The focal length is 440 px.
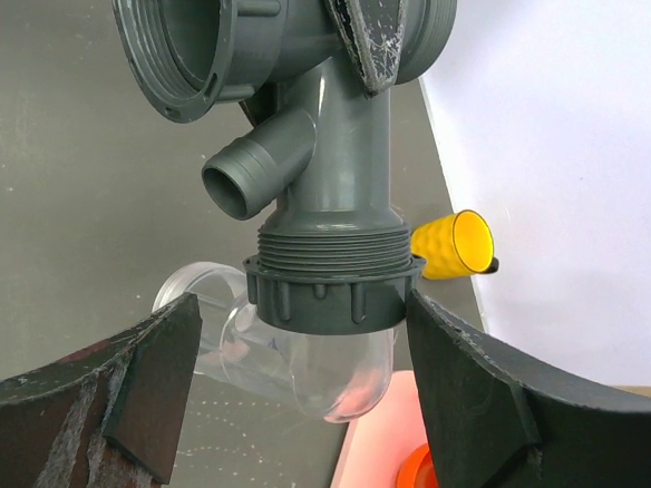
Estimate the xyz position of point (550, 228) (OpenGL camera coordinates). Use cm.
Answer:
(32.9, 2.2, -64.4)

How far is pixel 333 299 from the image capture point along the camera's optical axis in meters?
0.138

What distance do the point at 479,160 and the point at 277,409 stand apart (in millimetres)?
499

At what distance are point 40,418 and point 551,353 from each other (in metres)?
0.732

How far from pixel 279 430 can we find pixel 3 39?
0.467 metres

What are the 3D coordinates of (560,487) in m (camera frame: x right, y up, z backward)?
(0.034, -0.036, -0.064)

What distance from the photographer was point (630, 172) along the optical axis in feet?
1.842

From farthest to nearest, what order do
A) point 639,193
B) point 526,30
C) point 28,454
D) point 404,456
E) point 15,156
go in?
point 526,30 → point 639,193 → point 404,456 → point 15,156 → point 28,454

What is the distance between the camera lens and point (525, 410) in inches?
2.76

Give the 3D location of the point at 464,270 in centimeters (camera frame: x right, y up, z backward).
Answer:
(18.5, -3.5, -58.8)

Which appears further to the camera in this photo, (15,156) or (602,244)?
(602,244)

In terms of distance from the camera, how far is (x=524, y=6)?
63.7cm

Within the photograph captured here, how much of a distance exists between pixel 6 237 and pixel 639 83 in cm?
71.2

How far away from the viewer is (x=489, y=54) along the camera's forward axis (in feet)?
2.240

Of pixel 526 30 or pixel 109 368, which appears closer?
pixel 109 368

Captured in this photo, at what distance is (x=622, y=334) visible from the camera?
0.590m

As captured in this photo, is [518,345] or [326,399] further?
[518,345]

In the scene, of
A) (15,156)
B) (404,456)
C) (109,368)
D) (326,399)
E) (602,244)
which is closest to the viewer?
(109,368)

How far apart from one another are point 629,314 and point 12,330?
0.699 metres

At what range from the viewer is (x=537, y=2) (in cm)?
62.3

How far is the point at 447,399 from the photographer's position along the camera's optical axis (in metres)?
0.107

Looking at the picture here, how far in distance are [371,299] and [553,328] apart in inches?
24.50

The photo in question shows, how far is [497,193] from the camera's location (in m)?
0.697
